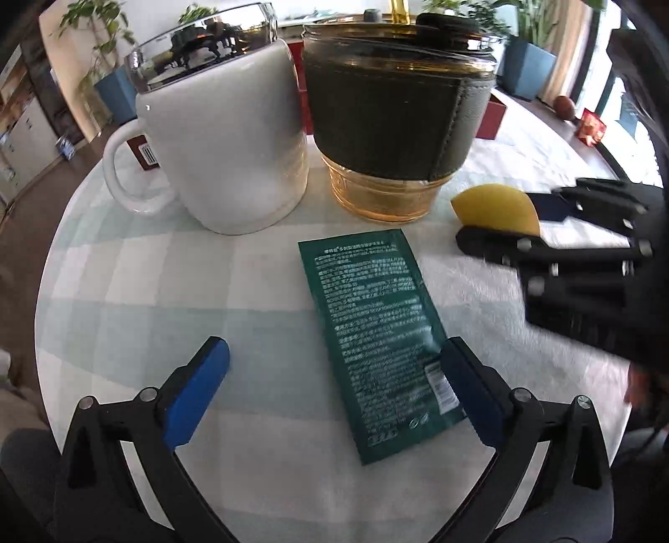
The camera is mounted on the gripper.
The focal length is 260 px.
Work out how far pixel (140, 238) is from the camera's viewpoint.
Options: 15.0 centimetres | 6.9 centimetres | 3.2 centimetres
15.0 centimetres
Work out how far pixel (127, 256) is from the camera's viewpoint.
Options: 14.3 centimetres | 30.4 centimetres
14.3 centimetres
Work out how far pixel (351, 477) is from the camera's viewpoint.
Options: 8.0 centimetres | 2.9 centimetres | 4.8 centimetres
8.0 centimetres
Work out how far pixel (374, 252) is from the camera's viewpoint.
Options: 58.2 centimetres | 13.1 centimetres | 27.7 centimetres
13.1 centimetres
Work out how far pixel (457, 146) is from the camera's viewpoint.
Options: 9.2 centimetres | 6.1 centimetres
9.2 centimetres
